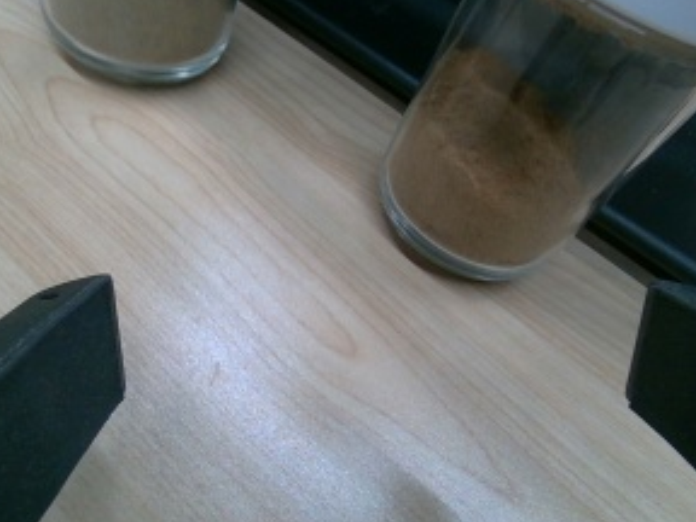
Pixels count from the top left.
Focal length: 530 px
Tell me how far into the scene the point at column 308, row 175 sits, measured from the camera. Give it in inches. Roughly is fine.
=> 7 inches.
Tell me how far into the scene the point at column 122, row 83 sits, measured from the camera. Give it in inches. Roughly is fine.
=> 7 inches.
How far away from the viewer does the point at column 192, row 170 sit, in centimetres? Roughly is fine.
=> 15 centimetres.
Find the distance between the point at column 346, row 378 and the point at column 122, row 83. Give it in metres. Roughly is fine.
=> 0.12 metres.
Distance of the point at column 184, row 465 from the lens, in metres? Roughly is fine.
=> 0.10 metres.
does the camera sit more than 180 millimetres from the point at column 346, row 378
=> No.
